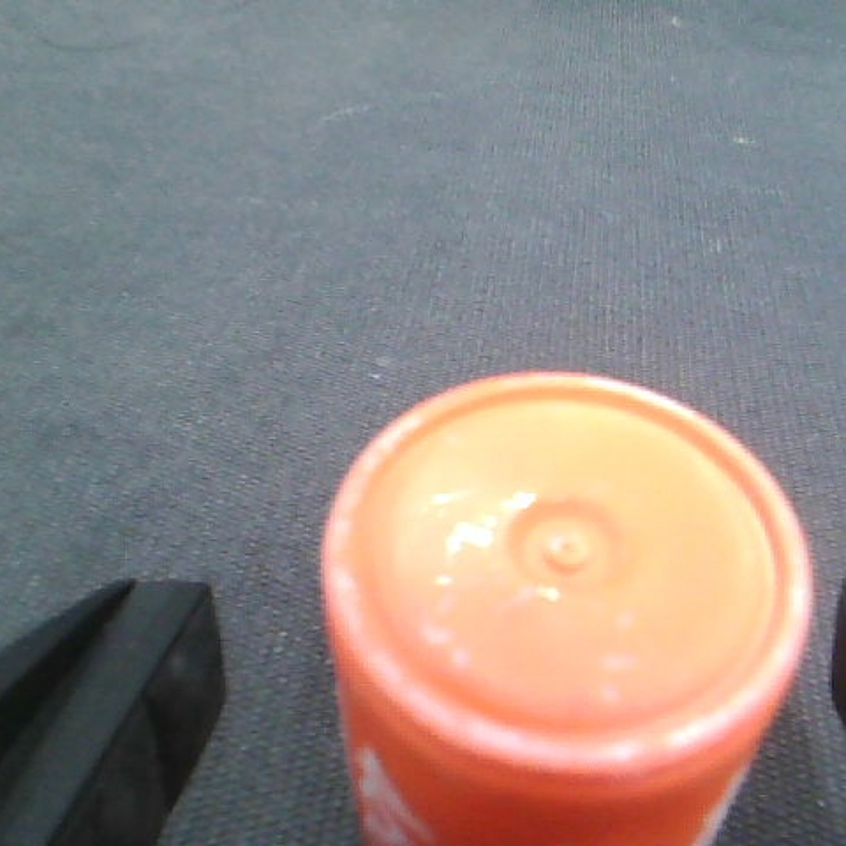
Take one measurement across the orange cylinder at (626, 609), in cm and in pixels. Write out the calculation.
Actual span ≈ 4.5 cm
Opposite edges: (326, 609), (809, 609)
Span in pixels = 809 − 326 = 483 px
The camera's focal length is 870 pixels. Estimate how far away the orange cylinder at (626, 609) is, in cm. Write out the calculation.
Distance = focal length × actual span ÷ span in pixels = 870 × 4.5 ÷ 483 = 8.1 cm
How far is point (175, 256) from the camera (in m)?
0.230
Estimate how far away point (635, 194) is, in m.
0.277
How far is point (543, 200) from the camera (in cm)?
26.8
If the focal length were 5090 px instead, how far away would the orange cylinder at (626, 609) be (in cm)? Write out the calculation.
Distance = focal length × actual span ÷ span in pixels = 5090 × 4.5 ÷ 483 = 47.4 cm
